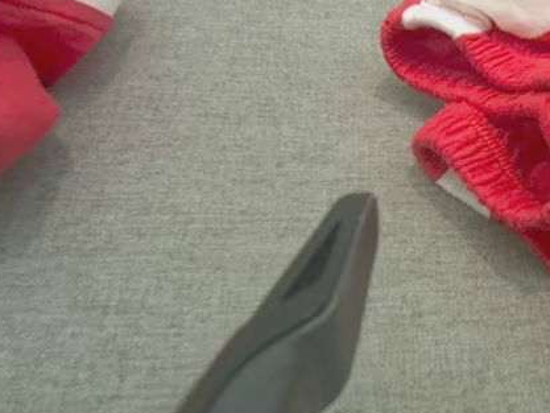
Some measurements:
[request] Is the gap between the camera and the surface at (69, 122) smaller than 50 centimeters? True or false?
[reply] true
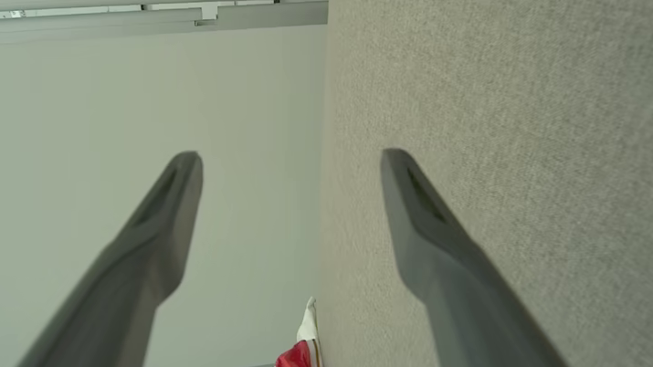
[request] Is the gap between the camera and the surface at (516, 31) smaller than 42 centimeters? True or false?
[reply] true
